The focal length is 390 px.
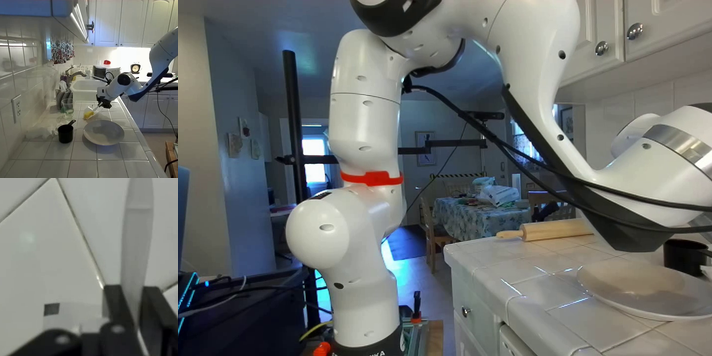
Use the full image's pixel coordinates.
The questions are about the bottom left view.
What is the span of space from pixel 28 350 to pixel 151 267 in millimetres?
133

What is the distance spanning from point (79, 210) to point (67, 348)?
0.536ft

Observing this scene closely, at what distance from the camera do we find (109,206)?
252 millimetres

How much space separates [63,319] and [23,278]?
1.88 inches

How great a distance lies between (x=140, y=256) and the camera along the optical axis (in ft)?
0.559

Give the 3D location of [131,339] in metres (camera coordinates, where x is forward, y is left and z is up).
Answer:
(0.122, -0.013, -0.022)

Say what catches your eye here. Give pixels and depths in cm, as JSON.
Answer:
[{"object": "knife", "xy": [138, 226], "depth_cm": 16.7}]

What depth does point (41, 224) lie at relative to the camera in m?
0.283

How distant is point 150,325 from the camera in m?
0.152

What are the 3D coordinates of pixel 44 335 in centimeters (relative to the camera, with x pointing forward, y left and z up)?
(12.3, 1.4, -2.2)

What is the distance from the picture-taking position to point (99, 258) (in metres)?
0.252

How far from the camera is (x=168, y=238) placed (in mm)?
228

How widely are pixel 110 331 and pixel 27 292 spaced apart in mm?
166

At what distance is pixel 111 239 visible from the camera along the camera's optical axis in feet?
0.815

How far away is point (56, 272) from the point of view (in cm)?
27.1
